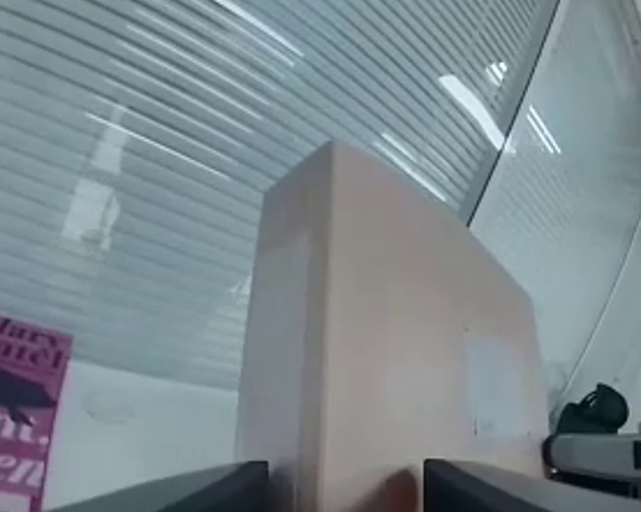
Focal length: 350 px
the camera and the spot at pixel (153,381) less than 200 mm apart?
no
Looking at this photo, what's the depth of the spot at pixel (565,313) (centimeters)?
~101.4 cm
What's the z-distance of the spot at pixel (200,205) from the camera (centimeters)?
~43.0 cm
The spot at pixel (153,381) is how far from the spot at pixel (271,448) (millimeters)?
~409 mm
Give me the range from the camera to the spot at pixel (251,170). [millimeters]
~451 mm
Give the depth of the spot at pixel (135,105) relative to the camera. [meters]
~0.367 m
